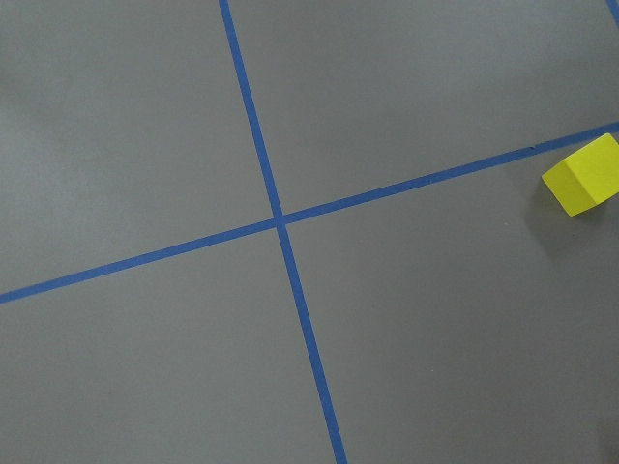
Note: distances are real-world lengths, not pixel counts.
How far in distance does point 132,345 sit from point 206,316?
81mm

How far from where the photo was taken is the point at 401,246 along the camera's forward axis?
44.7 cm

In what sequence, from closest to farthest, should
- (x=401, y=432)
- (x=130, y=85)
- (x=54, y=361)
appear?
1. (x=401, y=432)
2. (x=54, y=361)
3. (x=130, y=85)

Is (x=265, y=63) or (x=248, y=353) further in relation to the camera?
(x=265, y=63)

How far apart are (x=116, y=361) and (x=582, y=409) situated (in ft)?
1.468

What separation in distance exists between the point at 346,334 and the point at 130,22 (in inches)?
16.79

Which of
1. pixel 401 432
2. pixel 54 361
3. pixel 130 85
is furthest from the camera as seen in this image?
pixel 130 85

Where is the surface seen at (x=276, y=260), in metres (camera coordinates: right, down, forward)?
(-0.034, 0.027, 0.455)

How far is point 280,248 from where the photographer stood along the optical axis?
0.457 metres

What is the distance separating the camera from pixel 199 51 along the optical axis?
502 mm

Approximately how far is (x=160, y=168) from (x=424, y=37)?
317 mm

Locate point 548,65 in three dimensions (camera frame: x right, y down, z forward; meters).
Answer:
(0.249, -0.176, 0.466)

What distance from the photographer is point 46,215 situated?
19.06 inches

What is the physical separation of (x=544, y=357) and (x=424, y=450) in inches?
5.59

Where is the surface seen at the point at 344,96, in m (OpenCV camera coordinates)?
(0.038, -0.147, 0.479)

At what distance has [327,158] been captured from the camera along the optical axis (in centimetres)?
46.9

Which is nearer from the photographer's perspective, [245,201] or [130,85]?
[245,201]

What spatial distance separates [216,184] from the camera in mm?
474

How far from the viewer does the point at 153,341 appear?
0.452 m

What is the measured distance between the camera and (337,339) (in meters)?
0.438

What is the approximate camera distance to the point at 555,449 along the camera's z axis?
0.405 metres

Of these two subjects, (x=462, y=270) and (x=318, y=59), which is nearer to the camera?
(x=462, y=270)

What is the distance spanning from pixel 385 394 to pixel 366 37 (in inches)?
14.66
